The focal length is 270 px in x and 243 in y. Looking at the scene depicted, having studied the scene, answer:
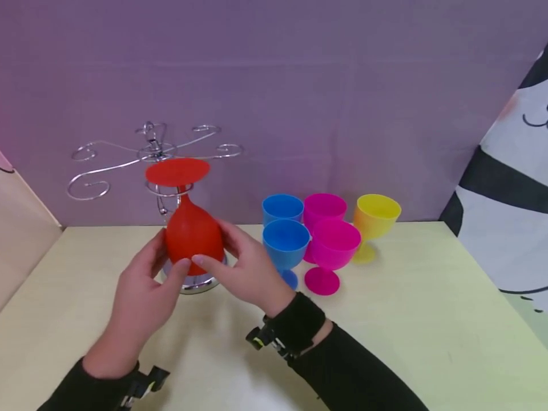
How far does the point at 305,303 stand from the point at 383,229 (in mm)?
281

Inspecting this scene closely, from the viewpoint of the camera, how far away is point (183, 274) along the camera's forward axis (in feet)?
1.159

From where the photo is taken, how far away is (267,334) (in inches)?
13.95

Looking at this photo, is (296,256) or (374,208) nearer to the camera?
(296,256)

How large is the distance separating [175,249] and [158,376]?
0.187m

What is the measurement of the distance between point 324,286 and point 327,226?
179 mm

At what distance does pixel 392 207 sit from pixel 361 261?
0.167m

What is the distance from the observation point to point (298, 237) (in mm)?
471

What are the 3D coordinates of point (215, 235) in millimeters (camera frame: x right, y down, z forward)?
(-84, 47, 392)

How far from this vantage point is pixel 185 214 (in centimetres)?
36.2

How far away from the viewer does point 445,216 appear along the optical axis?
0.737m

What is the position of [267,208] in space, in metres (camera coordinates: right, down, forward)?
(-0.014, 0.006, 0.526)

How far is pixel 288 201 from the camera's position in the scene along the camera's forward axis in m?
0.536

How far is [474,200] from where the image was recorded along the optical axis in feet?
2.202

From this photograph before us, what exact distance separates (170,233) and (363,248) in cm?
47.4

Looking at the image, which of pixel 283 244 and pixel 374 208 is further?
pixel 374 208

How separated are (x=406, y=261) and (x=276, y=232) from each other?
0.350 m

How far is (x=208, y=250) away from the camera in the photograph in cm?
37.7

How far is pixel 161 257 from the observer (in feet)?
1.298

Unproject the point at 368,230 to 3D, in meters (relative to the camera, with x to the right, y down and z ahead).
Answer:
(0.195, 0.057, 0.566)
